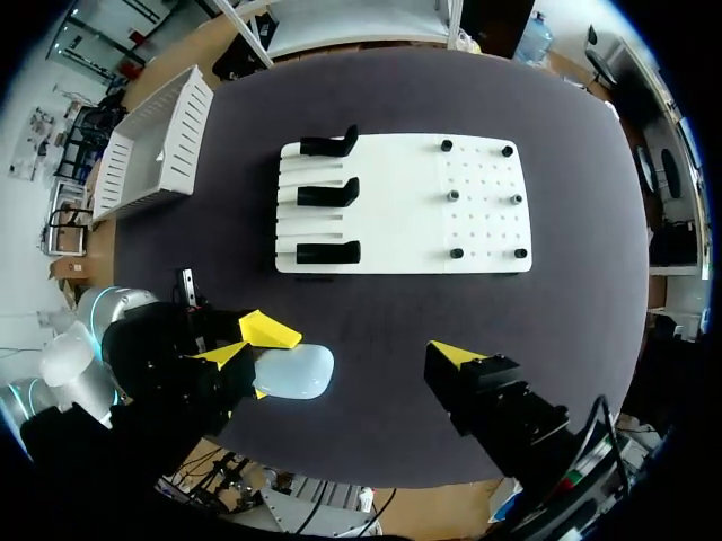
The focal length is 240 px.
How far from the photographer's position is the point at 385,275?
0.253 m

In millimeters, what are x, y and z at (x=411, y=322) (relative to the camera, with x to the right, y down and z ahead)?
(70, 65, 246)

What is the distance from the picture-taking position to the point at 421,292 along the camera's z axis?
0.245 m

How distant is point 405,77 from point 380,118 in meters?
0.089

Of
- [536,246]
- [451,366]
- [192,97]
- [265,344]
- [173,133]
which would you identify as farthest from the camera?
[192,97]

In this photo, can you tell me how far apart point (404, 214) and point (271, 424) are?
335 mm

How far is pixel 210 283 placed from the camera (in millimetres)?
297

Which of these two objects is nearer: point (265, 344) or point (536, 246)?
point (265, 344)

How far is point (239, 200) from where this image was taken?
0.291 meters

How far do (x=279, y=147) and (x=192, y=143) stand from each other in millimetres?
166

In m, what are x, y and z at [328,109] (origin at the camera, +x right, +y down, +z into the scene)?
(-0.024, -0.203, 0.269)

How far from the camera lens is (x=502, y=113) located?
8.77 inches

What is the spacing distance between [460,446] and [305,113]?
0.504 meters

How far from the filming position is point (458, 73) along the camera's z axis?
23.4 centimetres

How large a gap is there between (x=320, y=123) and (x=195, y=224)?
233 mm

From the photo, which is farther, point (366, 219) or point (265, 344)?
point (366, 219)

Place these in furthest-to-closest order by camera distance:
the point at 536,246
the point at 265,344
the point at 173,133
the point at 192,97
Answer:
the point at 192,97 → the point at 173,133 → the point at 536,246 → the point at 265,344

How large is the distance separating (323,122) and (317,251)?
0.576ft

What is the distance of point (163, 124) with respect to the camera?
0.344 meters

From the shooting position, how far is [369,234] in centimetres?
24.9

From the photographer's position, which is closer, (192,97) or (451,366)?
(451,366)

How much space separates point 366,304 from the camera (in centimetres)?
25.6

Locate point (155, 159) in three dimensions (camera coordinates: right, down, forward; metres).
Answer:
(-0.400, -0.216, 0.342)
